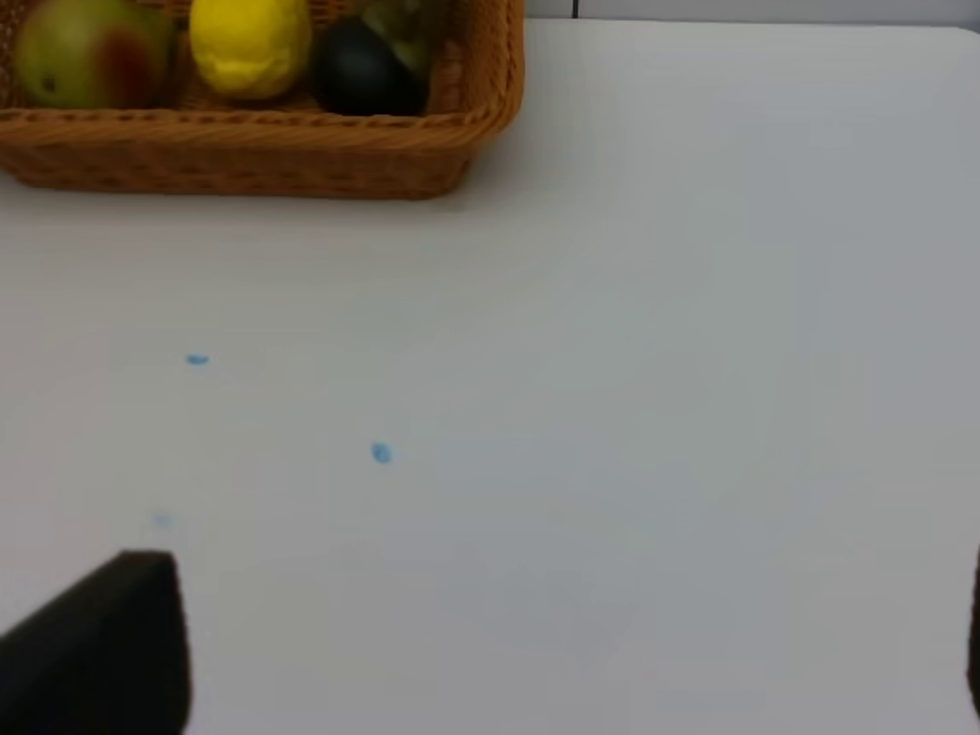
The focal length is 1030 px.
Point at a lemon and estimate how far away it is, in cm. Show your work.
Location: (248, 12)
Edge pixels: (190, 29), (310, 29)
Size in pixels = 310 - 190 = 120 px
Real size ≈ 6.1 cm
Depth = focal length × real size / size in pixels = 1030 × 6.1 / 120 = 52.4 cm
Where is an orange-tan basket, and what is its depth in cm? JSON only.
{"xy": [199, 144], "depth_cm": 48.6}
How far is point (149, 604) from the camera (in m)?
0.109
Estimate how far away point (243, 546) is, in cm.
40.9
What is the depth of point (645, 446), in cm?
44.6
